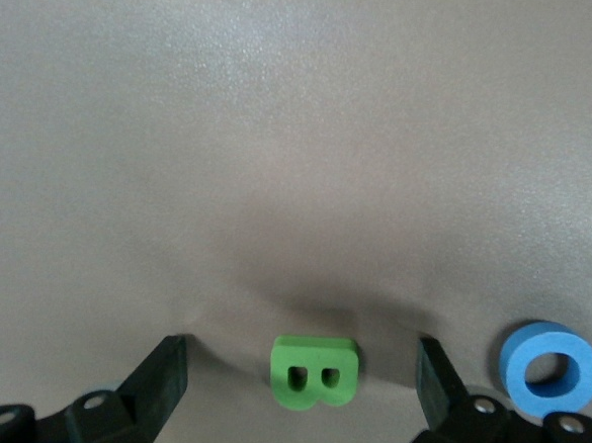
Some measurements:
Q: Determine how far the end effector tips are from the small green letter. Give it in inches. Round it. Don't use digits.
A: one inch
